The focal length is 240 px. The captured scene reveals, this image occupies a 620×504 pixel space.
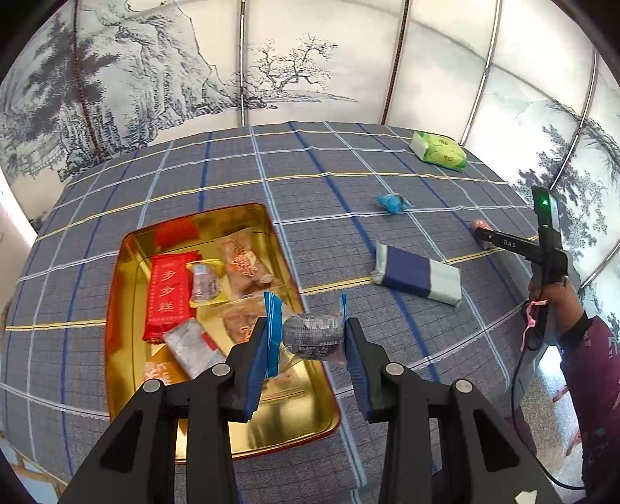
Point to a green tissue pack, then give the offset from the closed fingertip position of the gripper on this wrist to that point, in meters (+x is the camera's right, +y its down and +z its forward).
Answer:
(438,151), offset (0.311, -0.302, 0.333)

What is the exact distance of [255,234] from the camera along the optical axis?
0.273m

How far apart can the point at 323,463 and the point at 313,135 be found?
60.4 centimetres

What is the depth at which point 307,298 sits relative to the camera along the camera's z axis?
0.246 meters

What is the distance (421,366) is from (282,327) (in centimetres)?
17.0

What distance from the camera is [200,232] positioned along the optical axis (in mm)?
263

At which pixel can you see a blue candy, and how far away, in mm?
(393, 202), 329 mm

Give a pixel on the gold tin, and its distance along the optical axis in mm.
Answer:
(279,419), 169 mm

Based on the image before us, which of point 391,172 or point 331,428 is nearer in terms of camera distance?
point 331,428

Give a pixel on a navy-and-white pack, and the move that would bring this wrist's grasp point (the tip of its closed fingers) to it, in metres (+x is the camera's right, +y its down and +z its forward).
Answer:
(417, 277), offset (0.125, -0.019, 0.124)

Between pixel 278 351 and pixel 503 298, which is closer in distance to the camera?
pixel 278 351

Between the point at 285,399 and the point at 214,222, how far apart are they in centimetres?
20.3

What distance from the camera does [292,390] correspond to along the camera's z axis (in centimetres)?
18.4

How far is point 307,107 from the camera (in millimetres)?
645

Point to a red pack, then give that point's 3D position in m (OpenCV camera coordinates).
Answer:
(169, 297), at (-0.143, 0.034, 0.214)

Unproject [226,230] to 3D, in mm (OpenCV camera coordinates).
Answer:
(-99, -40, 276)

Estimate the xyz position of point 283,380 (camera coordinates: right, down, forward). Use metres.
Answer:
(-0.022, 0.100, 0.185)

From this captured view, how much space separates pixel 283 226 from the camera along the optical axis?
1.016 ft

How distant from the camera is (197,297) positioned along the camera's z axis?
21.3 centimetres

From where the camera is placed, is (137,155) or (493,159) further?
(493,159)

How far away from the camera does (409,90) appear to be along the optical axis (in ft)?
2.094

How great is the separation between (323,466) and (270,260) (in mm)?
207
